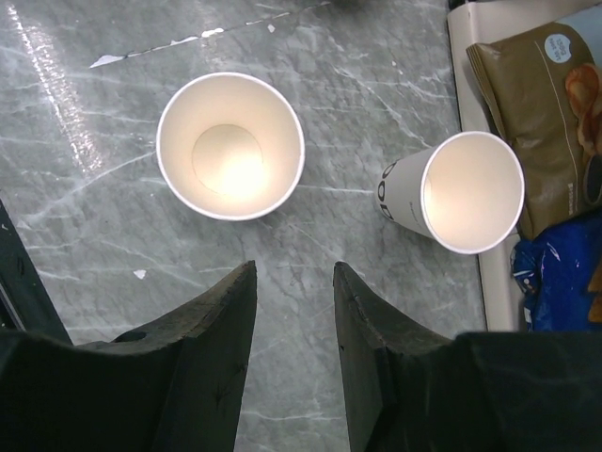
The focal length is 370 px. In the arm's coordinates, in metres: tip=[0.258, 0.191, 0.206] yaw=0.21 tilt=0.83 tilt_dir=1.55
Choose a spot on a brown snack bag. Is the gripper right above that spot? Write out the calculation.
Brown snack bag: at (521, 70)
Going straight down, the gripper lands at: (252, 228)
Error right in the image ≈ 0.231 m
Error up in the image ≈ 0.141 m
Image right, in the arm's axes = (cos(yaw), sin(yaw)) = (cos(0.21), sin(0.21)) = (0.978, 0.208)
Image up, in the arm's axes = (-sin(yaw), cos(yaw)) = (-0.208, 0.978)
Move = error right × image right + error up × image up = 0.231 × (0.978, 0.208) + 0.141 × (-0.208, 0.978) = (0.197, 0.186) m
New position = tip + move = (0.258, 0.191) + (0.197, 0.186) = (0.455, 0.377) m
Length of the move = √(0.197² + 0.186²) = 0.271 m
Lined up (within 0.02 m)? 0.271 ≥ 0.02, so no
